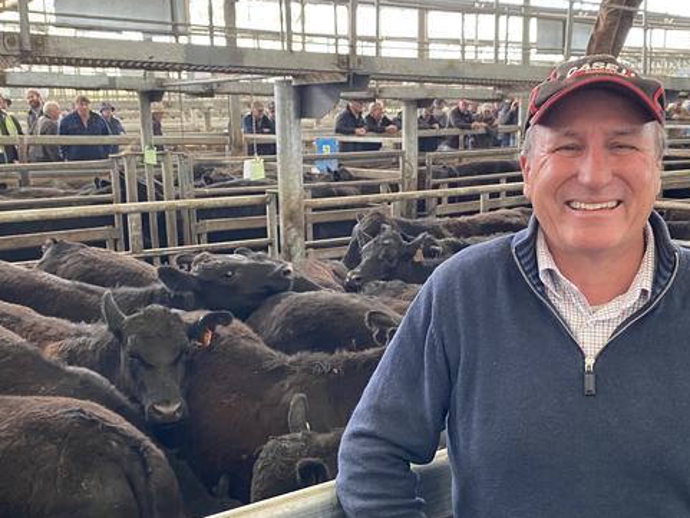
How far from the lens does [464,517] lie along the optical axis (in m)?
1.51

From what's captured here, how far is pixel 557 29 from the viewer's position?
1266 cm

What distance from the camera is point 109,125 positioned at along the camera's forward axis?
14070 mm

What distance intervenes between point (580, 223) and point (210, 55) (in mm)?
4621

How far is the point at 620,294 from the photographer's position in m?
1.51

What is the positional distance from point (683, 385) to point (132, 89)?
8.55 m

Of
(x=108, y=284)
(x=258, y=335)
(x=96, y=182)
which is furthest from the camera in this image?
(x=96, y=182)

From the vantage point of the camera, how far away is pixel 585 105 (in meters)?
1.50

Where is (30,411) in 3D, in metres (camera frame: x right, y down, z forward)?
(-1.25, 0.61, 3.25)

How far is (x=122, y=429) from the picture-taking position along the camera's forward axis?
3.27m

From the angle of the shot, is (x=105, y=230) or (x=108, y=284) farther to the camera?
(x=105, y=230)

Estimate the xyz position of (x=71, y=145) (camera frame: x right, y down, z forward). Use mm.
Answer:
(-3990, -1654, 11845)

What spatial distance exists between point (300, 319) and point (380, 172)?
5.92 m

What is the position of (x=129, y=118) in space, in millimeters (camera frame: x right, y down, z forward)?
(-7079, -4635, 26661)

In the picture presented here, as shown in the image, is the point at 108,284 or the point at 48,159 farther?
the point at 48,159

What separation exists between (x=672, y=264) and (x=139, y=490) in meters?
2.35

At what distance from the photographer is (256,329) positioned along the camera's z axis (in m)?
5.71

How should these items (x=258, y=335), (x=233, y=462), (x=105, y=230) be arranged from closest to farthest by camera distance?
(x=233, y=462) → (x=258, y=335) → (x=105, y=230)

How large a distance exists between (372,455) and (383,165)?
12894mm

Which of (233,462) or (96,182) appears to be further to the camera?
(96,182)

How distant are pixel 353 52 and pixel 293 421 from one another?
3.64 m

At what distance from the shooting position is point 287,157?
655 cm

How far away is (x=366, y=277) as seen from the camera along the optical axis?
6.96m
